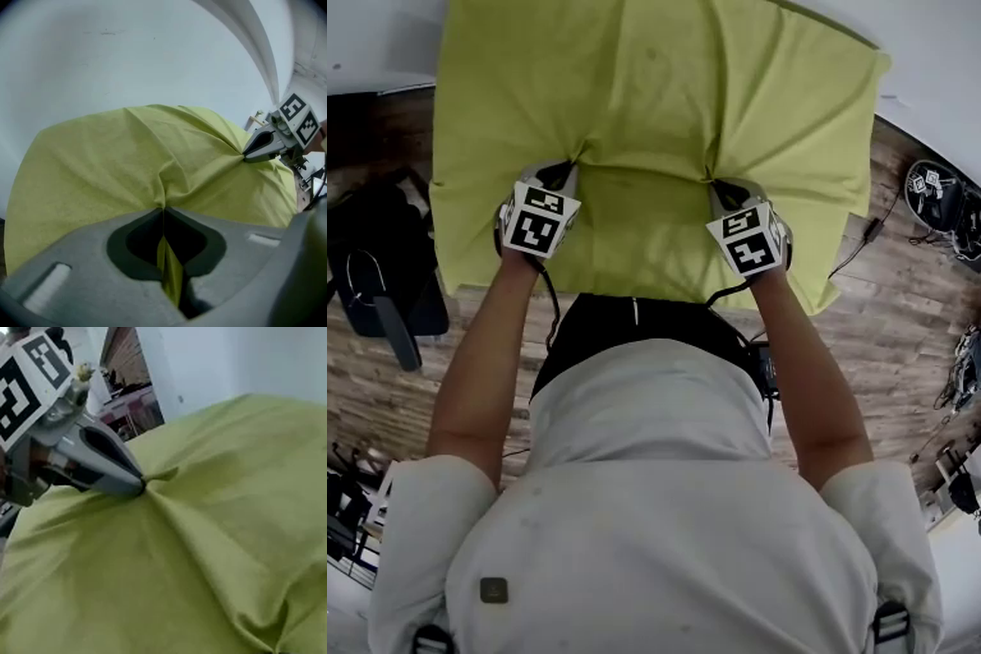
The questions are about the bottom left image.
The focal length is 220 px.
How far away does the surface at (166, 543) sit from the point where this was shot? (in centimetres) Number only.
21
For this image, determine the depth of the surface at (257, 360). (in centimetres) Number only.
63
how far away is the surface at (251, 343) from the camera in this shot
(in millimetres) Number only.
622
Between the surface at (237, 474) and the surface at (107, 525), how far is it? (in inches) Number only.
6
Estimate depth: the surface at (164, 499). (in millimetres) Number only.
258
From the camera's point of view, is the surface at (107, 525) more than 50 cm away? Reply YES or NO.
NO.
